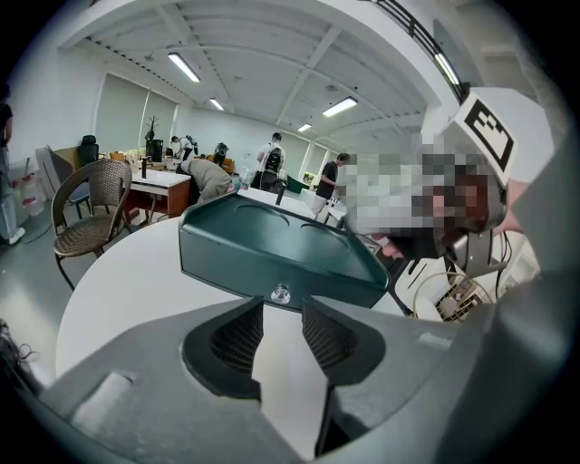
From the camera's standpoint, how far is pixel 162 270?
136 millimetres

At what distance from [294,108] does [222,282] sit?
4871mm

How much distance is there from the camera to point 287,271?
130mm

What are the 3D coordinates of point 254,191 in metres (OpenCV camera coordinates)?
(-0.326, -0.376, 1.314)

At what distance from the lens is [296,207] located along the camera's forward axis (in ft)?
4.265

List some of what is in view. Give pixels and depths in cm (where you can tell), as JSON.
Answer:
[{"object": "wicker chair", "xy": [91, 204]}, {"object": "round white table", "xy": [119, 281]}, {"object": "dark green box", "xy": [271, 250], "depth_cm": 13.4}, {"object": "small clear knob", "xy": [281, 293]}]

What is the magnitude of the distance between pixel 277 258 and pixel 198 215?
0.102m

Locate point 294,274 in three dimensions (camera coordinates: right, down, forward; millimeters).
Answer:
(8, 44, 131)

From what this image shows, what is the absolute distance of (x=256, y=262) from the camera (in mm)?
128

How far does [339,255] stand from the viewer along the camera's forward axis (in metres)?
0.173

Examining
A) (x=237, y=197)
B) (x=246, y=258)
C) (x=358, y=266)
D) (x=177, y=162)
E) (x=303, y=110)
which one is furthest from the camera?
(x=177, y=162)

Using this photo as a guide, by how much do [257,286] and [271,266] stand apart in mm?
33

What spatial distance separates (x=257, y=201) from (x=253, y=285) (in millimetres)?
153

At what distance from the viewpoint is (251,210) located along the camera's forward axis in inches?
8.17

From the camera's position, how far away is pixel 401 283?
894 mm

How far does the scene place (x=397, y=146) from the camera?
9.892 ft

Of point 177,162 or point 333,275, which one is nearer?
point 333,275

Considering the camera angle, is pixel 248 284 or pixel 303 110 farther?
pixel 303 110
